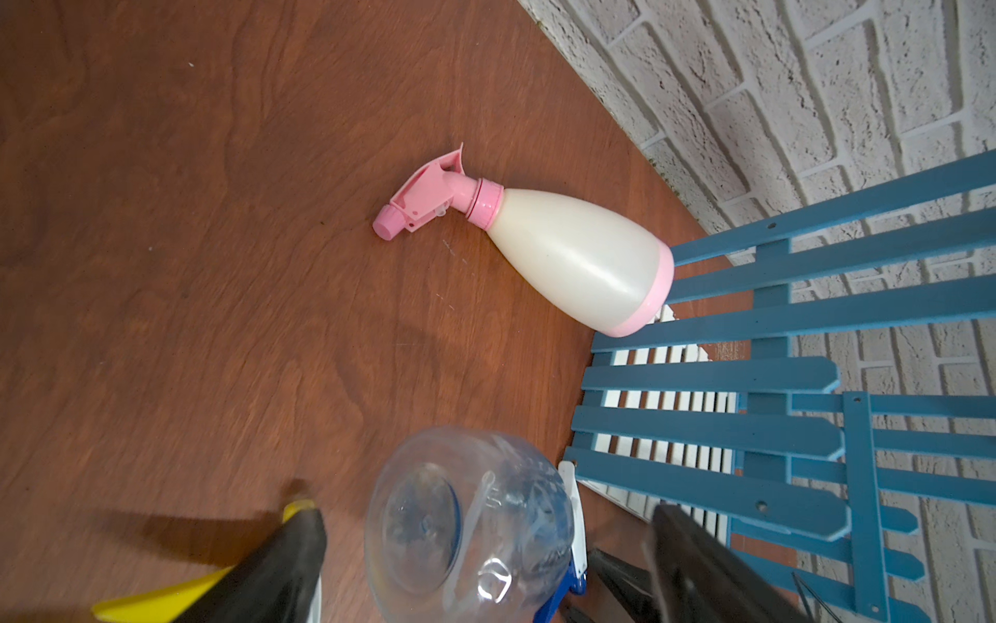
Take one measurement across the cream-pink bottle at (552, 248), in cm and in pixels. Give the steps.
Real size ≈ 19.5 cm
Opposite edges: (404, 185), (665, 297)
Size in pixels = √((665 - 404)² + (297 - 185)²) = 284 px
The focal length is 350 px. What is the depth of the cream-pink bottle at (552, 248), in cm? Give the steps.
Distance = focal length × real size / size in pixels = 350 × 19.5 / 284 = 24.0 cm
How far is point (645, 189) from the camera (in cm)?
44.2
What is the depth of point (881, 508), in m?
0.34
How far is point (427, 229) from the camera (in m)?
0.24
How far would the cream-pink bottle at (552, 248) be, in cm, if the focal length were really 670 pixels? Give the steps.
Distance = focal length × real size / size in pixels = 670 × 19.5 / 284 = 46.0 cm
